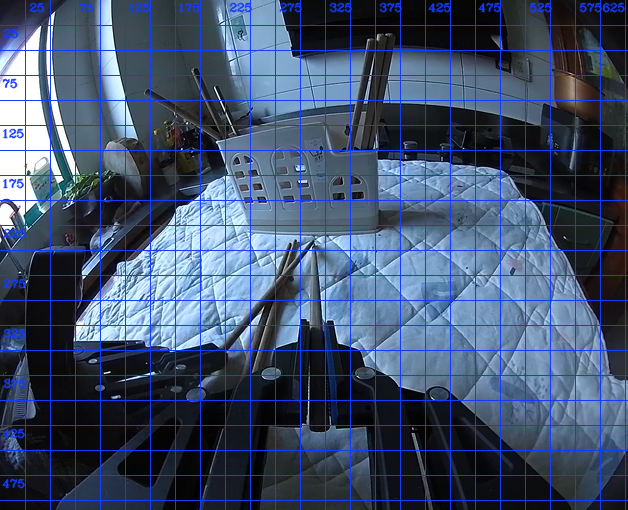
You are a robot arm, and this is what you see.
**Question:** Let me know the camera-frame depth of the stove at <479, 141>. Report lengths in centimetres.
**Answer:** 55.0 cm

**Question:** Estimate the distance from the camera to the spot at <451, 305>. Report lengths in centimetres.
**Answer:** 19.3 cm

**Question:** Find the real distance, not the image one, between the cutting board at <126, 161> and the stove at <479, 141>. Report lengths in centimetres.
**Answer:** 121.2 cm

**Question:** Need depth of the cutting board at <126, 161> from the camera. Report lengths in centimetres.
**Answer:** 62.7 cm

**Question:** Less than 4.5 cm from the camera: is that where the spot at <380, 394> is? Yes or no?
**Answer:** no

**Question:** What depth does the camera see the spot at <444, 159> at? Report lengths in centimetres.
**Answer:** 54.3 cm

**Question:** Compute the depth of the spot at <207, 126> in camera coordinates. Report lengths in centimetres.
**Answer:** 23.4 cm

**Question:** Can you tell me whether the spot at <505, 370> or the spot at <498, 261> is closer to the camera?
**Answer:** the spot at <505, 370>

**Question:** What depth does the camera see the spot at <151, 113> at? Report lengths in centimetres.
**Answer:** 73.9 cm

